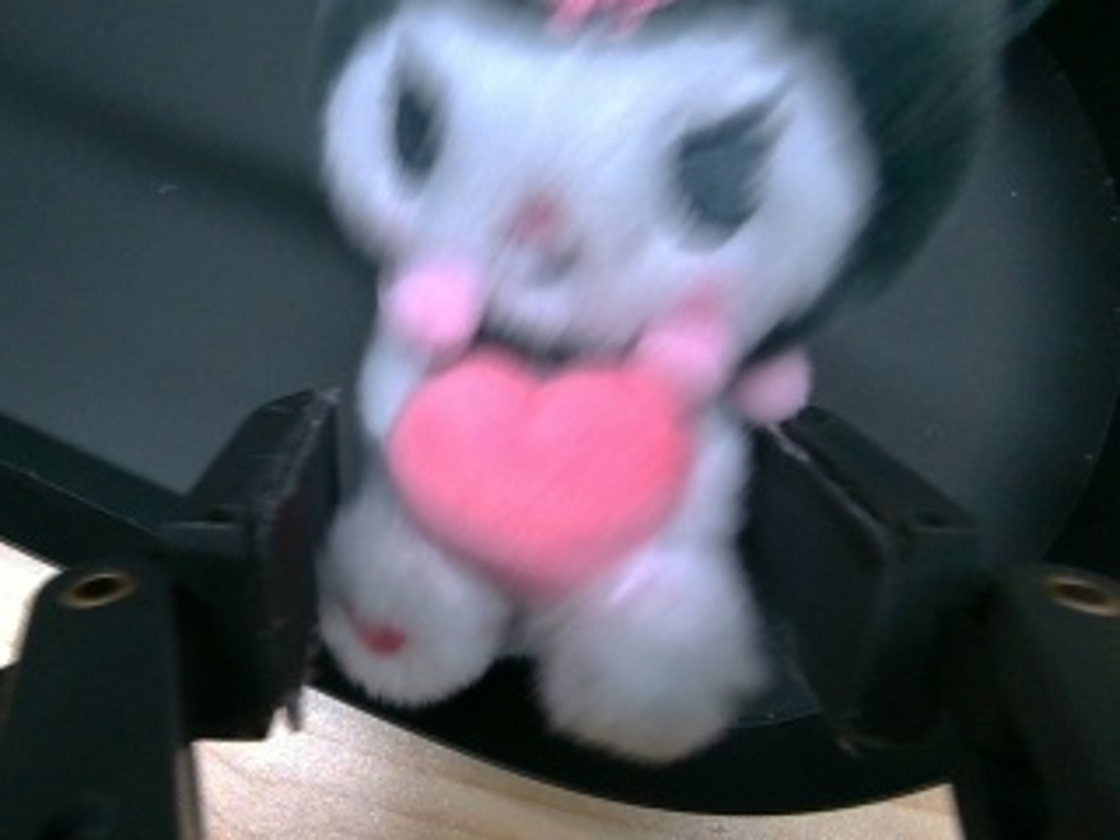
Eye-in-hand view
Operator: Exceeds 13 millimetres in width: the pink heart @ (x=537, y=463)?
Robot: yes
